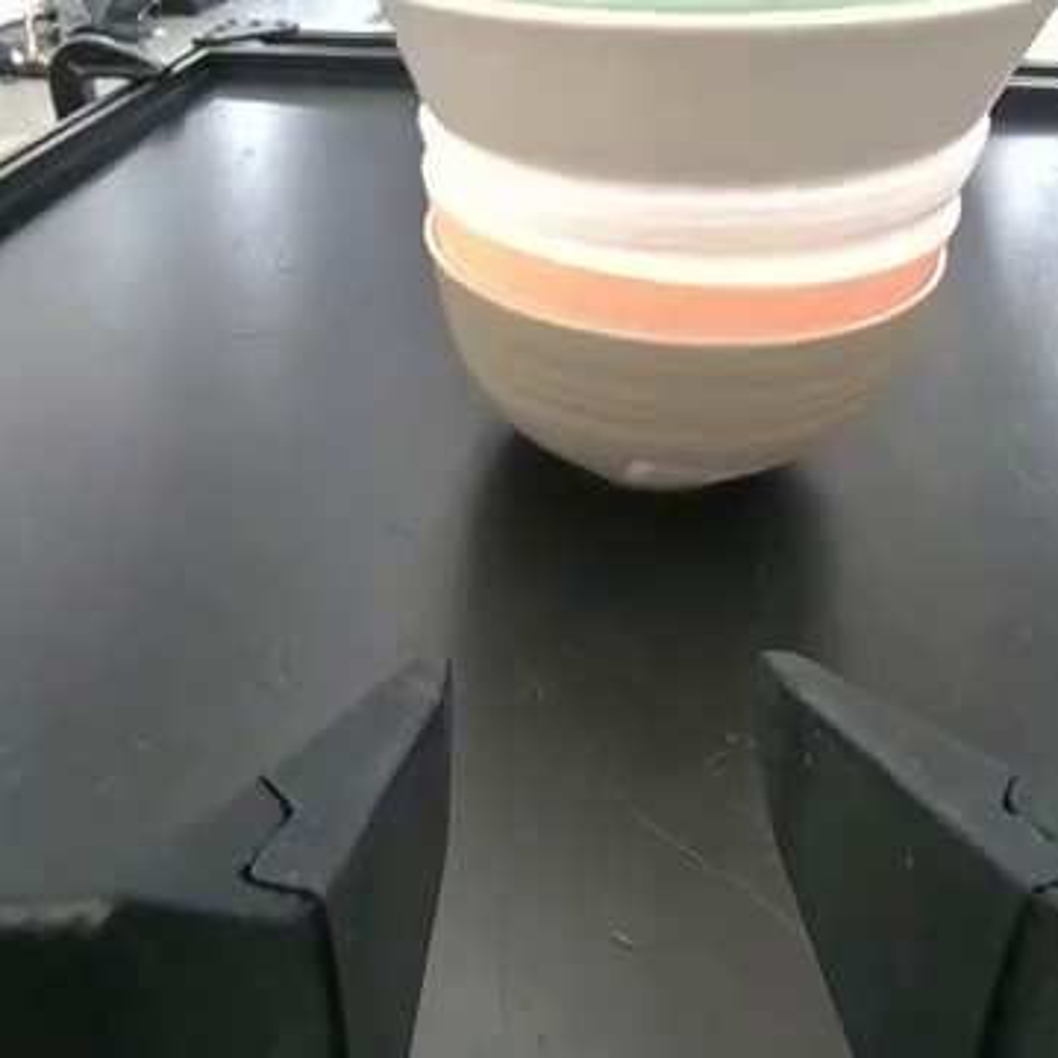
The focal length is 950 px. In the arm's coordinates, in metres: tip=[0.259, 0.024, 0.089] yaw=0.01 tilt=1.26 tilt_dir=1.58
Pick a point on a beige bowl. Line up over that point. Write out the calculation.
Beige bowl: pixel (674, 412)
Going straight down, the gripper lands: below the picture
Gap right in the picture ~ 0.028 m
Gap up in the picture ~ 0.137 m
Picture right, in the arm's axes = (cos(yaw), sin(yaw)) = (cos(0.01), sin(0.01)) = (1.000, 0.010)
Picture up, in the arm's axes = (-sin(yaw), cos(yaw)) = (-0.010, 1.000)
Move = gap right * picture right + gap up * picture up = 0.028 * (1.000, 0.010) + 0.137 * (-0.010, 1.000) = (0.027, 0.137) m
Target = tip + move = (0.259, 0.024) + (0.027, 0.137) = (0.286, 0.161) m
Distance to move = sqrt(0.027**2 + 0.137**2) = 0.140 m
Lined up already (within 0.02 m)? 0.140 >= 0.02, so no
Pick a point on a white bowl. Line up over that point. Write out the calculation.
White bowl: pixel (771, 98)
Going straight down, the gripper lands: below the picture
Gap right in the picture ~ 0.037 m
Gap up in the picture ~ 0.125 m
Picture right, in the arm's axes = (cos(yaw), sin(yaw)) = (cos(0.01), sin(0.01)) = (1.000, 0.010)
Picture up, in the arm's axes = (-sin(yaw), cos(yaw)) = (-0.010, 1.000)
Move = gap right * picture right + gap up * picture up = 0.037 * (1.000, 0.010) + 0.125 * (-0.010, 1.000) = (0.036, 0.125) m
Target = tip + move = (0.259, 0.024) + (0.036, 0.125) = (0.295, 0.149) m
Distance to move = sqrt(0.036**2 + 0.125**2) = 0.130 m
Lined up already (within 0.02 m)? 0.130 >= 0.02, so no
